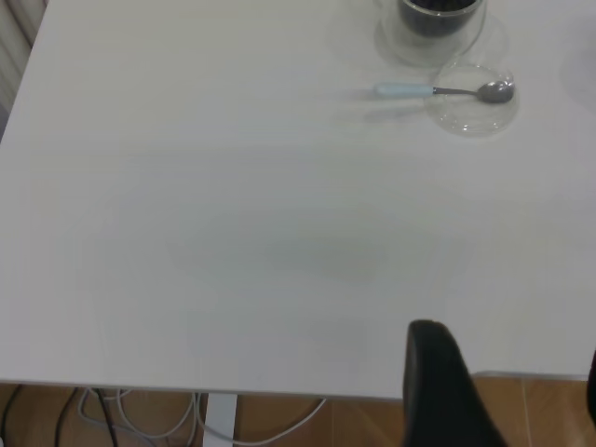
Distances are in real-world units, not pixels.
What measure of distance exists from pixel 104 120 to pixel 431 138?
0.32 metres

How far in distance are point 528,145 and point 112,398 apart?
101.3 centimetres

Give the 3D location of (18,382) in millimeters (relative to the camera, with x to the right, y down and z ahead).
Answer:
(-228, 122, 459)

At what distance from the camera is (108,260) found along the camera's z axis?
0.50 metres

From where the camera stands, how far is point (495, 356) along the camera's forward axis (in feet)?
1.51

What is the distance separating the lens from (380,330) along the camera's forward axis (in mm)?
472

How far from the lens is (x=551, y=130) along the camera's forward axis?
0.55 meters

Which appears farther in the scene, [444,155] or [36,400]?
[36,400]

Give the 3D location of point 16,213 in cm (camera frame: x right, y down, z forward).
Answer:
(-26.2, -1.5, 52.4)

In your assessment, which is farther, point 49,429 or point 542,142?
point 49,429

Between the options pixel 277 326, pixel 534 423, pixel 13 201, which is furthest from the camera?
pixel 534 423

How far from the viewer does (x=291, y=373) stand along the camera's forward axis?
458 millimetres

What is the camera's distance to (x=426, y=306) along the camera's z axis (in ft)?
1.58

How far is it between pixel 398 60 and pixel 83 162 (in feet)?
1.08

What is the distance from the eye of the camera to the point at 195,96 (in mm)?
576

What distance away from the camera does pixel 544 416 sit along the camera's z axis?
3.917ft

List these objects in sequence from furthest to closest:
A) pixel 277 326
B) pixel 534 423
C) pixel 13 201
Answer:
pixel 534 423, pixel 13 201, pixel 277 326

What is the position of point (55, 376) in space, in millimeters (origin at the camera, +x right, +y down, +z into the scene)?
(-199, 117, 460)

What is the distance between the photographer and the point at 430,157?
0.54m

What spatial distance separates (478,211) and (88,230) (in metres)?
0.35

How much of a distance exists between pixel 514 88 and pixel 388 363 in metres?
0.30

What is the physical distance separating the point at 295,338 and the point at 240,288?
0.213ft
